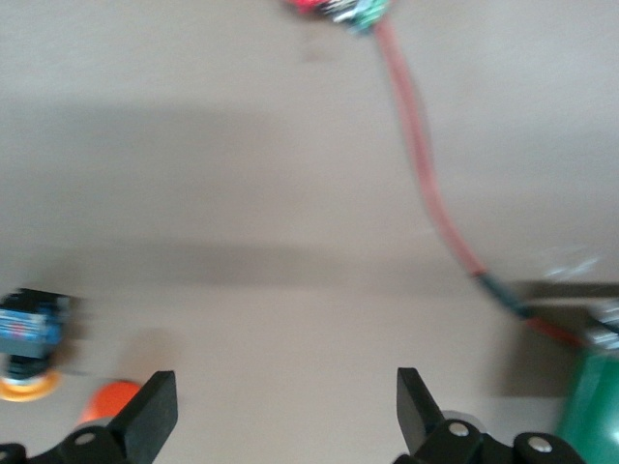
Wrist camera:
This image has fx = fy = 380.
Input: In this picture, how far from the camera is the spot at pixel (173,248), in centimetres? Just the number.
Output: 27.6
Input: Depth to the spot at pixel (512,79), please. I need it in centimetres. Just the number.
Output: 23.8
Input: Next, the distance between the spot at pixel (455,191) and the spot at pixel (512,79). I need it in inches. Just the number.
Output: 3.1
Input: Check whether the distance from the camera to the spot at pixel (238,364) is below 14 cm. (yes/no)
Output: no
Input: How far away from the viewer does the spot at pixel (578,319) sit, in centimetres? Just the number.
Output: 30.2
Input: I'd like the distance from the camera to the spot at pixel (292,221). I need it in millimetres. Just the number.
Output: 270
